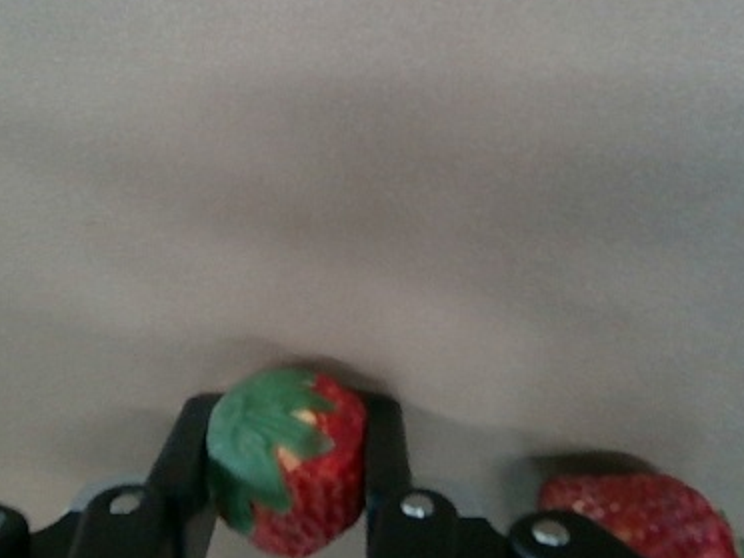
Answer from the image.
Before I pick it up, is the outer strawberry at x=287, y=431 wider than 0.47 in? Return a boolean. True
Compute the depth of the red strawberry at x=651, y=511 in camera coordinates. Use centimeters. The depth is 14 cm.
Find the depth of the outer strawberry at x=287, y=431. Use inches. 5 in from the camera.
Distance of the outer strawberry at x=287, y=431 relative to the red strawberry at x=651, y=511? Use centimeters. I'd say 7 cm.
